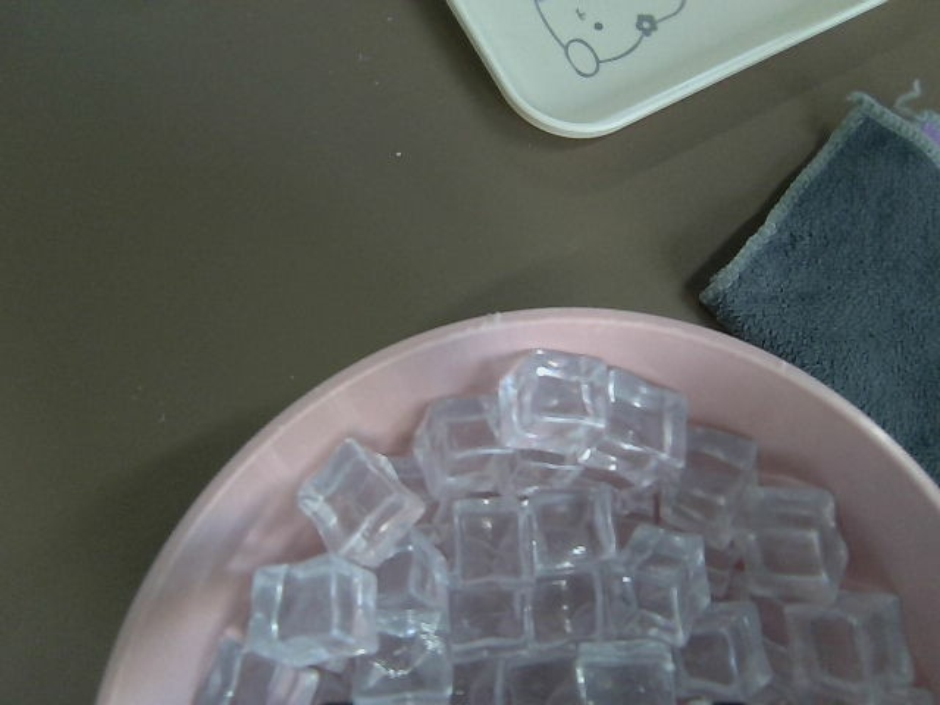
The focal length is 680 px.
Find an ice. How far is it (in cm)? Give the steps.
Position in the image: (357, 503)
Edge pixels: (321, 469), (397, 542)
Span in pixels = √((397 − 321)² + (542 − 469)²) = 105 px
True span ≈ 2.8 cm
Depth = focal length × true span / span in pixels = 680 × 2.8 / 105 = 18.1 cm
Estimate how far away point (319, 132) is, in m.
0.270
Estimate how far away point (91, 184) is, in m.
0.259
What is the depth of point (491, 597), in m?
0.182
